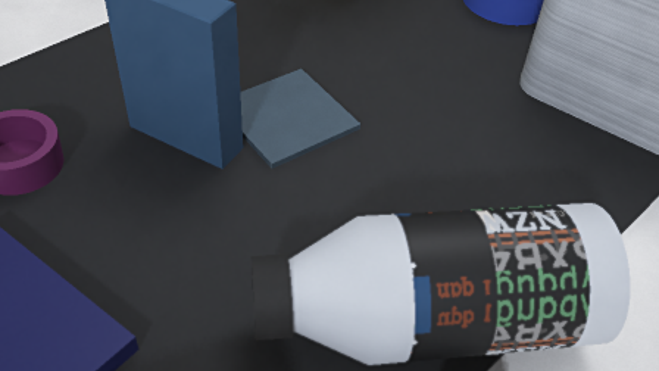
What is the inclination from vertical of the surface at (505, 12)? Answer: 0 degrees
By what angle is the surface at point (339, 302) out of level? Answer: 52 degrees
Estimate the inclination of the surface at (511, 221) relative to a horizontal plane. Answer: 15 degrees
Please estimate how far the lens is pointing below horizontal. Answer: 46 degrees
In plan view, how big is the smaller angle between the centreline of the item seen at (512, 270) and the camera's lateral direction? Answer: 7 degrees
